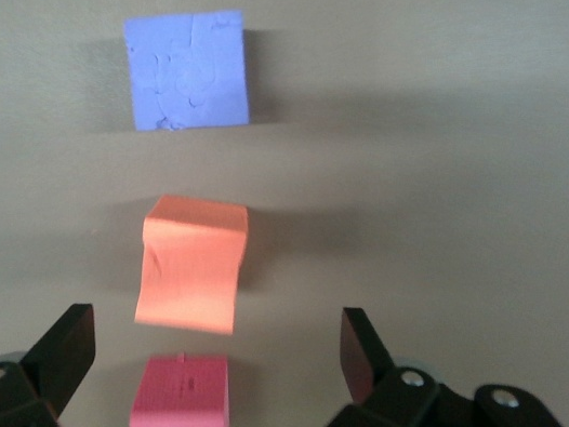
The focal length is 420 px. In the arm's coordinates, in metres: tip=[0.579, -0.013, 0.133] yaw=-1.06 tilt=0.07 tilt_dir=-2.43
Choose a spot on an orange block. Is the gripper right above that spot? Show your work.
Orange block: pixel (190, 261)
Going straight down, the gripper lands at: (224, 260)
Gap right in the image ≈ -0.019 m
Gap up in the image ≈ 0.000 m
Image right, in the arm's axes = (cos(yaw), sin(yaw)) = (cos(-1.06), sin(-1.06)) = (0.489, -0.872)
Image up, in the arm's axes = (-sin(yaw), cos(yaw)) = (0.872, 0.489)
Move = gap right × image right + gap up × image up = -0.019 × (0.489, -0.872) + 0.000 × (0.872, 0.489) = (-0.009, 0.017) m
New position = tip + move = (0.579, -0.013) + (-0.009, 0.017) = (0.570, 0.004) m
Distance to move = √((-0.009)² + 0.017²) = 0.019 m
Lined up (within 0.02 m)? 0.019 < 0.02, so yes
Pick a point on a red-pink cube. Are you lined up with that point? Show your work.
Red-pink cube: pixel (180, 395)
Going straight down, the gripper lands at: (224, 260)
Gap right in the image ≈ -0.034 m
Gap up in the image ≈ -0.102 m
Image right, in the arm's axes = (cos(yaw), sin(yaw)) = (cos(-1.06), sin(-1.06)) = (0.489, -0.872)
Image up, in the arm's axes = (-sin(yaw), cos(yaw)) = (0.872, 0.489)
Move = gap right × image right + gap up × image up = -0.034 × (0.489, -0.872) + (-0.102) × (0.872, 0.489) = (-0.106, -0.020) m
New position = tip + move = (0.579, -0.013) + (-0.106, -0.020) = (0.473, -0.033) m
Distance to move = √((-0.106)² + (-0.020)²) = 0.108 m
Lined up (within 0.02 m)? 0.108 ≥ 0.02, so no
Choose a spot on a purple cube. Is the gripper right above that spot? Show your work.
Purple cube: pixel (187, 70)
Going straight down, the gripper lands at: (224, 260)
Gap right in the image ≈ -0.017 m
Gap up in the image ≈ 0.106 m
Image right, in the arm's axes = (cos(yaw), sin(yaw)) = (cos(-1.06), sin(-1.06)) = (0.489, -0.872)
Image up, in the arm's axes = (-sin(yaw), cos(yaw)) = (0.872, 0.489)
Move = gap right × image right + gap up × image up = -0.017 × (0.489, -0.872) + 0.106 × (0.872, 0.489) = (0.084, 0.067) m
New position = tip + move = (0.579, -0.013) + (0.084, 0.067) = (0.663, 0.054) m
Distance to move = √(0.084² + 0.067²) = 0.107 m
Lined up (within 0.02 m)? 0.107 ≥ 0.02, so no
